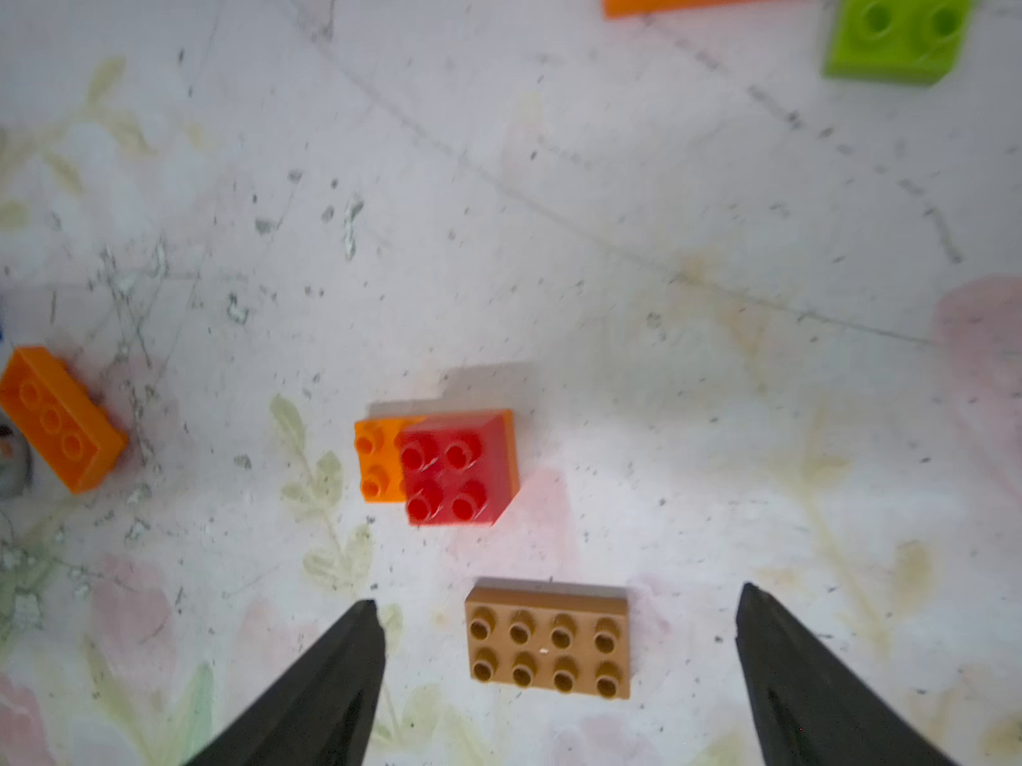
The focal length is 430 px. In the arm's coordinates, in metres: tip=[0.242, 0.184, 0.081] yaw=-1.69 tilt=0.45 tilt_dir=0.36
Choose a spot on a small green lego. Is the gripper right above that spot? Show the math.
Small green lego: at (893, 38)
Where the gripper would land: (601, 505)
Error right in the image ≈ 0.082 m
Error up in the image ≈ 0.136 m
Image right, in the arm's axes = (cos(yaw), sin(yaw)) = (cos(-1.69), sin(-1.69)) = (-0.119, -0.993)
Image up, in the arm's axes = (-sin(yaw), cos(yaw)) = (0.993, -0.119)
Move = error right × image right + error up × image up = 0.082 × (-0.119, -0.993) + 0.136 × (0.993, -0.119) = (0.125, -0.098) m
New position = tip + move = (0.242, 0.184) + (0.125, -0.098) = (0.367, 0.086) m
Length of the move = √(0.125² + (-0.098)²) = 0.159 m
Lined up (within 0.02 m)? 0.159 ≥ 0.02, so no
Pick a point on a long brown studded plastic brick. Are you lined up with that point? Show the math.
Long brown studded plastic brick: at (545, 631)
Where the gripper would land: (601, 505)
Error right in the image ≈ -0.020 m
Error up in the image ≈ -0.046 m
Image right, in the arm's axes = (cos(yaw), sin(yaw)) = (cos(-1.69), sin(-1.69)) = (-0.119, -0.993)
Image up, in the arm's axes = (-sin(yaw), cos(yaw)) = (0.993, -0.119)
Move = error right × image right + error up × image up = -0.020 × (-0.119, -0.993) + (-0.046) × (0.993, -0.119) = (-0.043, 0.025) m
New position = tip + move = (0.242, 0.184) + (-0.043, 0.025) = (0.199, 0.209) m
Length of the move = √((-0.043)² + 0.025²) = 0.050 m
Lined up (within 0.02 m)? 0.050 ≥ 0.02, so no
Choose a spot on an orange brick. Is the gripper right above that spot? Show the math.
Orange brick: at (63, 424)
Where the gripper would land: (601, 505)
Error right in the image ≈ -0.252 m
Error up in the image ≈ 0.020 m
Image right, in the arm's axes = (cos(yaw), sin(yaw)) = (cos(-1.69), sin(-1.69)) = (-0.119, -0.993)
Image up, in the arm's axes = (-sin(yaw), cos(yaw)) = (0.993, -0.119)
Move = error right × image right + error up × image up = -0.252 × (-0.119, -0.993) + 0.020 × (0.993, -0.119) = (0.050, 0.248) m
New position = tip + move = (0.242, 0.184) + (0.050, 0.248) = (0.292, 0.432) m
Length of the move = √(0.050² + 0.248²) = 0.253 m
Lined up (within 0.02 m)? 0.253 ≥ 0.02, so no
